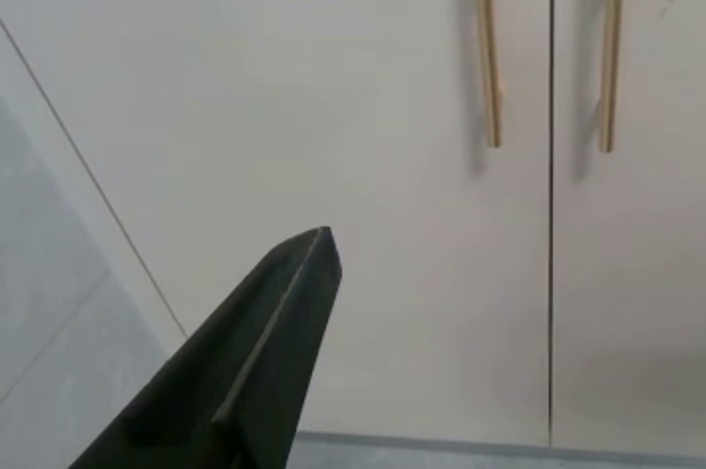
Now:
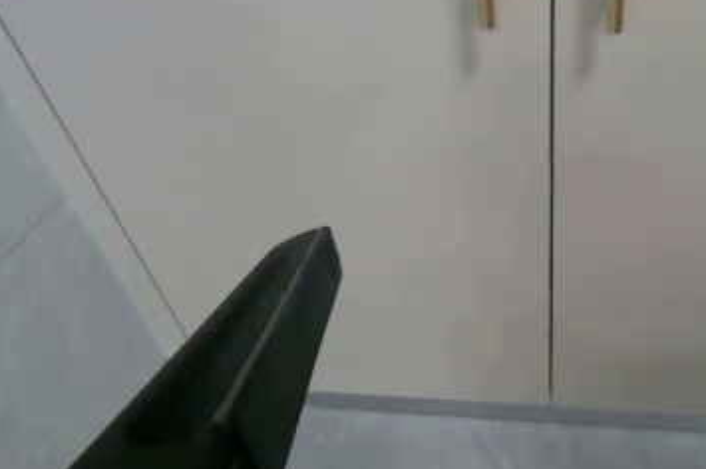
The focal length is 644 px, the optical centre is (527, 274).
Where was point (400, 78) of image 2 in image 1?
[418, 175]
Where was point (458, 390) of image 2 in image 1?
[466, 433]
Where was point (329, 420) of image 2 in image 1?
[342, 456]
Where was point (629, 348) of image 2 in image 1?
[624, 399]
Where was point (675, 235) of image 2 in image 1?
[665, 306]
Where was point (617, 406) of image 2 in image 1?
[614, 448]
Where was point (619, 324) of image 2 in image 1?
[615, 379]
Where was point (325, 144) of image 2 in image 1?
[348, 226]
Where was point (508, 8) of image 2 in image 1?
[515, 121]
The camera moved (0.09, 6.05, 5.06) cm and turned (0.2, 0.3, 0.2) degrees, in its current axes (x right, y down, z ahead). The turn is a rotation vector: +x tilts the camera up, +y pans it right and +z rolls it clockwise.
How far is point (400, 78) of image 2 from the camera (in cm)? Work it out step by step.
In image 1: (418, 175)
Lens distortion: small
Corrected for the turn = (418, 175) rotated by (-0.2, -0.3, -0.2) degrees = (414, 178)
Disparity in y = 178 - 78 = 100 px
Pixels from centre = 178 - 274 = -96 px
Depth = (focal length · move down - pixels from centre · move ahead) / disparity = (644 · 6.05 - (-96) · 5.06) / 100 = (3896.2 - (-485.76)) / 100 = 4381.96 / 100 = 43.8 cm
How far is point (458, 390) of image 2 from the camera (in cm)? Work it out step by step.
In image 1: (466, 433)
Lens distortion: small
Corrected for the turn = (466, 433) rotated by (-0.2, -0.3, -0.2) degrees = (463, 436)
Disparity in y = 436 - 390 = 46 px
Pixels from centre = 436 - 274 = 162 px
Depth = (focal length · move down - pixels from centre · move ahead) / disparity = (644 · 6.05 - 162 · 5.06) / 46 = (3896.2 - 819.72) / 46 = 3076.48 / 46 = 66.9 cm
